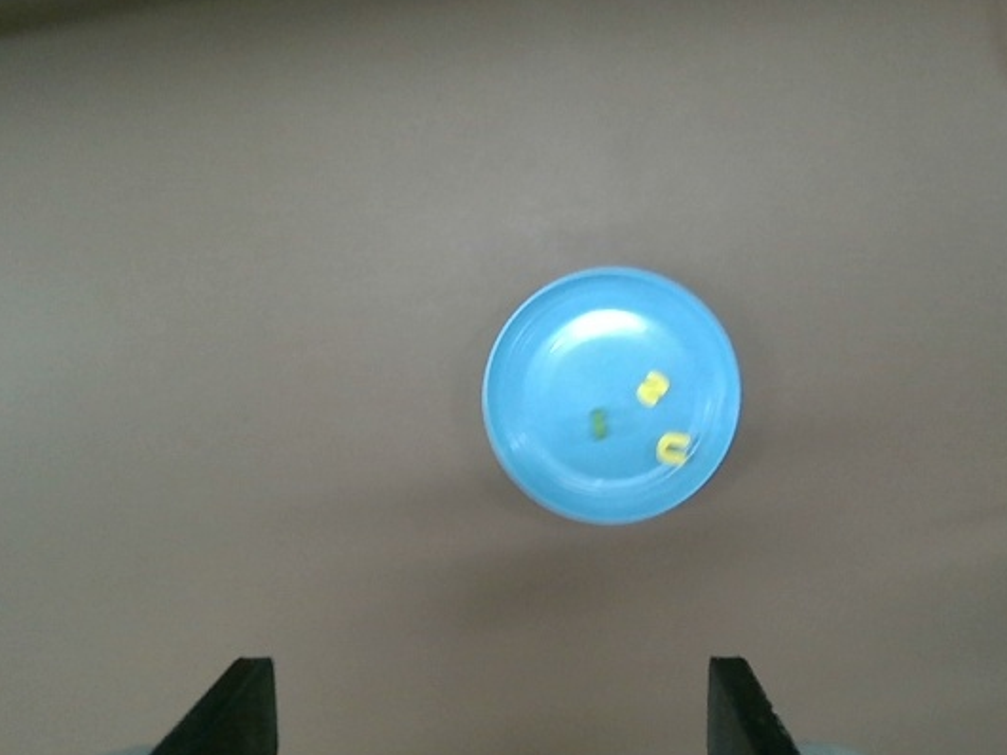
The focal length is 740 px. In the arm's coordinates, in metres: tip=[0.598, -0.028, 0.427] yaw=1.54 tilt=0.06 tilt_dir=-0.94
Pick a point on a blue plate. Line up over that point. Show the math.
Blue plate: pixel (613, 382)
Spot straight below the gripper: (554, 404)
Offset right in the picture ≈ 0.047 m
Offset up in the picture ≈ 0.017 m
Picture right, in the arm's axes = (cos(yaw), sin(yaw)) = (cos(1.54), sin(1.54)) = (0.031, 1.000)
Picture up, in the arm's axes = (-sin(yaw), cos(yaw)) = (-1.000, 0.031)
Move = offset right × picture right + offset up × picture up = 0.047 × (0.031, 1.000) + 0.017 × (-1.000, 0.031) = (-0.016, 0.048) m
New position = tip + move = (0.598, -0.028) + (-0.016, 0.048) = (0.582, 0.020) m
Length of the move = √((-0.016)² + 0.048²) = 0.051 m
Already lined up (within 0.02 m)? 0.051 ≥ 0.02, so no
